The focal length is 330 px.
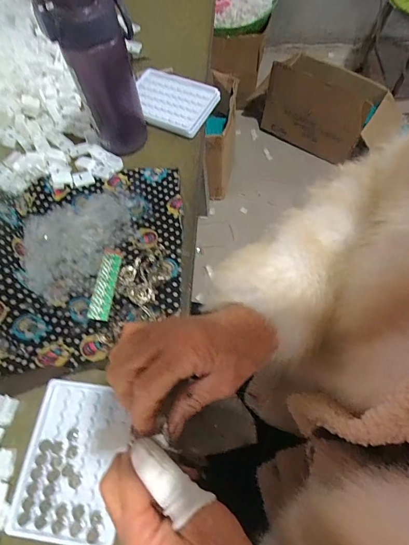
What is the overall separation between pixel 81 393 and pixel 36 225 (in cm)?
22.1

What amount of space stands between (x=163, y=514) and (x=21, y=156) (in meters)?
0.482

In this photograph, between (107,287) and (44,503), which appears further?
(107,287)

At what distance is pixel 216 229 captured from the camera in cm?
122.7

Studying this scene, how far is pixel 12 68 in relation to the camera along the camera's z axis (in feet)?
1.647

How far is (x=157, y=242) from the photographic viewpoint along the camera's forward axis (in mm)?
419

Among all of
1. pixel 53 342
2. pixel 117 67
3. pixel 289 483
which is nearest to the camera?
pixel 289 483

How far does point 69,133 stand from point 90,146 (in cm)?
5.1

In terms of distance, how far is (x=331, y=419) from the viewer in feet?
0.755

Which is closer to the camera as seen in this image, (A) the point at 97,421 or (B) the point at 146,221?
(A) the point at 97,421

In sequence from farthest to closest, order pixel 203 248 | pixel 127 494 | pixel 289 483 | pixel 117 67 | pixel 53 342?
pixel 203 248
pixel 117 67
pixel 53 342
pixel 289 483
pixel 127 494

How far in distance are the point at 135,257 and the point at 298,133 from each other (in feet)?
3.755

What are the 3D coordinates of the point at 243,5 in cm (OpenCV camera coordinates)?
(15.2, -104.8, 130.4)

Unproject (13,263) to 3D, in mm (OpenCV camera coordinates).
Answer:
(-224, -10, 391)

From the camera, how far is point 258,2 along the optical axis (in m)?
1.328

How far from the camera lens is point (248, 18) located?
1266 mm

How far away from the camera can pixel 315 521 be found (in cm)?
22.1

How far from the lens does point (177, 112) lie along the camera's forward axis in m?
0.501

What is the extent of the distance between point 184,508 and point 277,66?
4.565ft

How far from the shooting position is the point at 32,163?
17.99 inches

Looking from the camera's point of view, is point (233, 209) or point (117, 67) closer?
point (117, 67)

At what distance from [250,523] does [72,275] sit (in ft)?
1.231

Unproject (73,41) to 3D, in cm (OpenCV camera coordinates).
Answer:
(-14.0, -24.8, 35.7)
